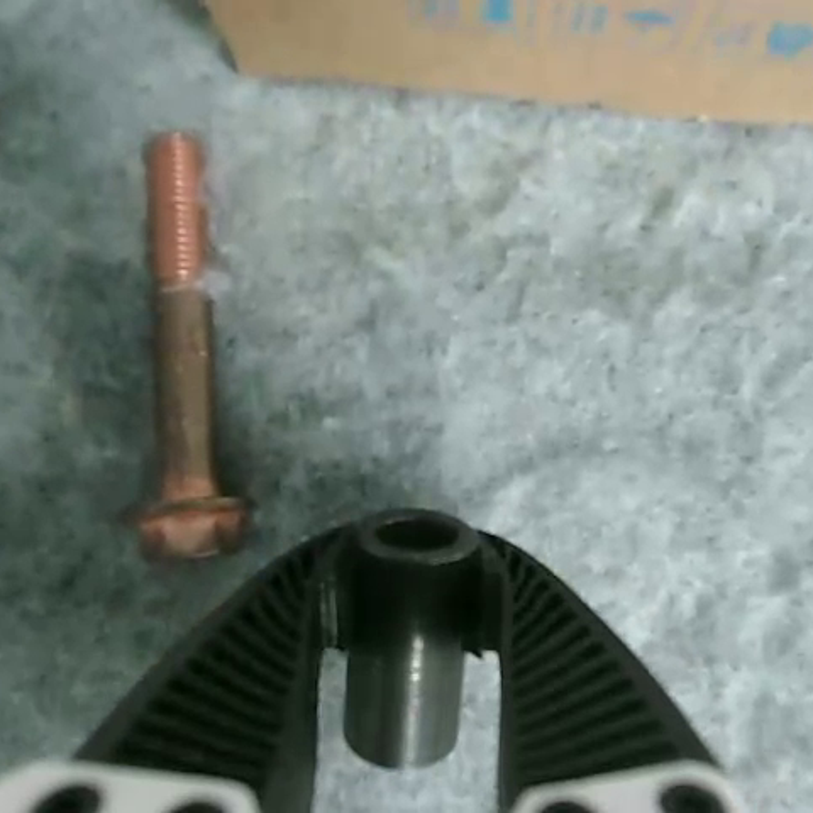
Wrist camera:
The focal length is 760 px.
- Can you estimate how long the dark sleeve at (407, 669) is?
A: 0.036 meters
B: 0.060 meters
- A: 0.036 meters
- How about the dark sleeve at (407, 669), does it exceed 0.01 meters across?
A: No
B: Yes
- B: Yes
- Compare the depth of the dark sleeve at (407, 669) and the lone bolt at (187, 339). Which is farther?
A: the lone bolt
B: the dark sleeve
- A: the lone bolt
